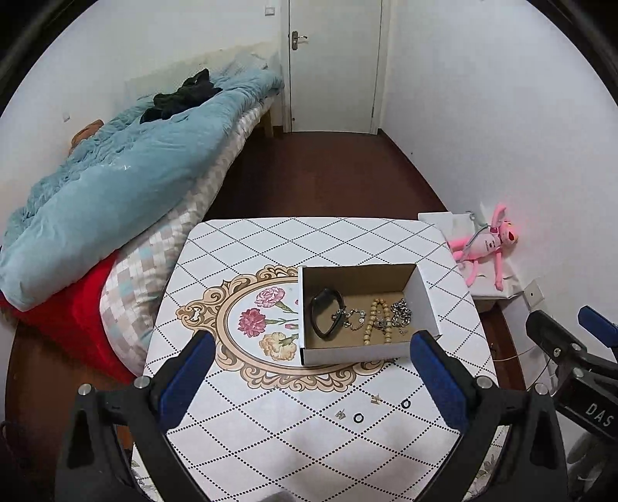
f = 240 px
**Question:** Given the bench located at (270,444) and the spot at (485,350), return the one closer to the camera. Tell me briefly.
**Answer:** Should be the bench located at (270,444).

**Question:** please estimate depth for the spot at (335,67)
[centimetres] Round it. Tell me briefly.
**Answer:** Close to 154 cm.

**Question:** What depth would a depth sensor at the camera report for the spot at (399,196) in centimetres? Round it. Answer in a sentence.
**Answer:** I'd say 135 cm.

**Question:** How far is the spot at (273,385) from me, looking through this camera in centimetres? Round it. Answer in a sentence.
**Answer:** I'd estimate 28 cm.

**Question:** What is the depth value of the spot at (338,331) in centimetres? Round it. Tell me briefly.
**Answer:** Roughly 33 cm.

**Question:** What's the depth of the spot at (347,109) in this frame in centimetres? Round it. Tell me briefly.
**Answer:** Roughly 187 cm.

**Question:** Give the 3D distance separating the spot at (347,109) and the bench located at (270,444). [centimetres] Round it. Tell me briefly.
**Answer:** Close to 237 cm.

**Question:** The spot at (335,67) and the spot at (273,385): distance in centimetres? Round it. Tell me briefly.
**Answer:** Straight line: 226 cm.

